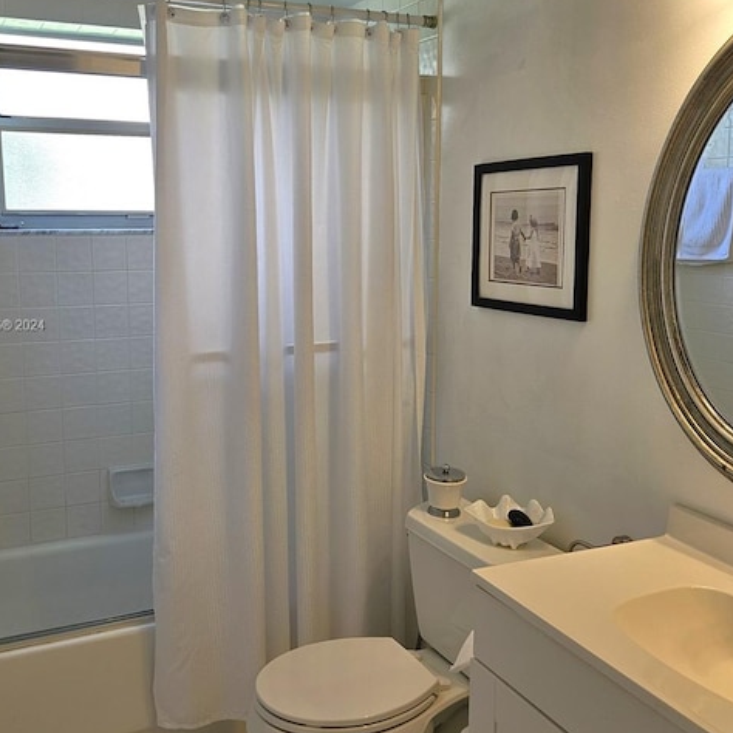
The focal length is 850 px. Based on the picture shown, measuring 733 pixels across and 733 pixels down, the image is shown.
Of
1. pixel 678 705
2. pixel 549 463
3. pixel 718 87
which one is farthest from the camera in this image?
pixel 549 463

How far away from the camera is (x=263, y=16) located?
7.57 feet

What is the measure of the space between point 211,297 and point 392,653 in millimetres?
1073

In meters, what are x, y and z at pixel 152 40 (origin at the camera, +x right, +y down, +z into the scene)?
(-0.57, -0.87, 2.22)

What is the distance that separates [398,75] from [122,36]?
131 cm

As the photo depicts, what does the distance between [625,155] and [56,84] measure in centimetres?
226

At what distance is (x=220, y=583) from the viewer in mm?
2491

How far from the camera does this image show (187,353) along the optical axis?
2353 mm

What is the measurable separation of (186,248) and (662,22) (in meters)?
1.31

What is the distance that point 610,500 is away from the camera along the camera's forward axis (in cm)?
205

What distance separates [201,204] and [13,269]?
115cm

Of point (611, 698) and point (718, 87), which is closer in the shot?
point (611, 698)

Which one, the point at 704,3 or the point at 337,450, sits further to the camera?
the point at 337,450

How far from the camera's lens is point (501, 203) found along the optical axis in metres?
2.34

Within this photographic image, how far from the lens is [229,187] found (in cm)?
232

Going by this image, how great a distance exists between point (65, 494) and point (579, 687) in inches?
96.0

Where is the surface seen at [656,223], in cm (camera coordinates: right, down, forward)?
(63, -31, 185)

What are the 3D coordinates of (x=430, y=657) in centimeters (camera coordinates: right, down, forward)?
(17, 79, 236)

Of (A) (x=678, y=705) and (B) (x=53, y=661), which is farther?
(B) (x=53, y=661)

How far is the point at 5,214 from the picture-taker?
312cm

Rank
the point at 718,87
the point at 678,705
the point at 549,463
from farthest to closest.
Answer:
1. the point at 549,463
2. the point at 718,87
3. the point at 678,705

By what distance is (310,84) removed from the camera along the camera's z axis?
7.83 feet

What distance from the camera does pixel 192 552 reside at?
2449mm
